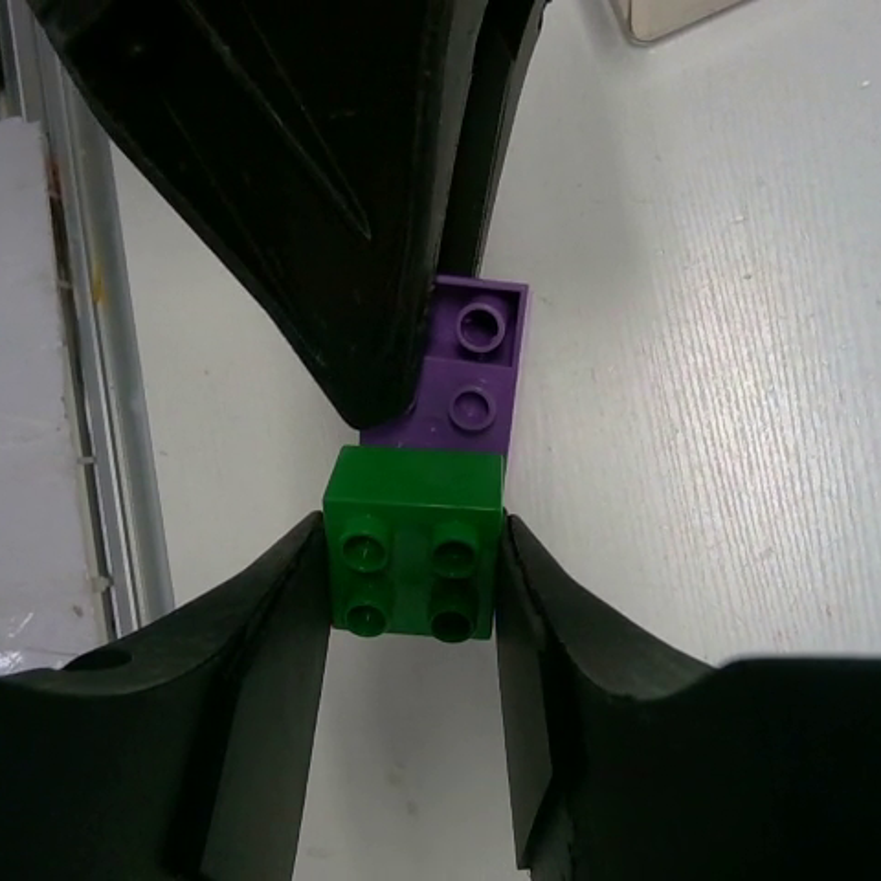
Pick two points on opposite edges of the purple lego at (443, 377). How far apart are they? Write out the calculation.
True size ≈ 3.3 cm
Endpoints: (434, 448), (456, 278)
Size in the image = √((456 − 434)² + (448 − 278)²) = 171 px
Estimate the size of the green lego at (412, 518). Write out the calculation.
True size ≈ 3.4 cm
Endpoints: (405, 631), (417, 450)
Size in the image = √((417 − 405)² + (631 − 450)²) = 181 px
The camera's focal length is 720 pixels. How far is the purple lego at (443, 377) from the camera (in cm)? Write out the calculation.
Depth = focal length × true size / size in the image = 720 × 3.3 / 171 = 13.9 cm
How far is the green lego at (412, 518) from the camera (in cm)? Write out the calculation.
Depth = focal length × true size / size in the image = 720 × 3.4 / 181 = 13.5 cm
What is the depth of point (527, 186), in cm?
32.4
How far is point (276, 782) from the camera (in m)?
0.095
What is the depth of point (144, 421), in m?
0.367
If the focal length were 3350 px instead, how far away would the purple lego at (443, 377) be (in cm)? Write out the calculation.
Depth = focal length × true size / size in the image = 3350 × 3.3 / 171 = 64.6 cm
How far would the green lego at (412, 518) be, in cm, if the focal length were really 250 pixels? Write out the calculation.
Depth = focal length × true size / size in the image = 250 × 3.4 / 181 = 4.7 cm
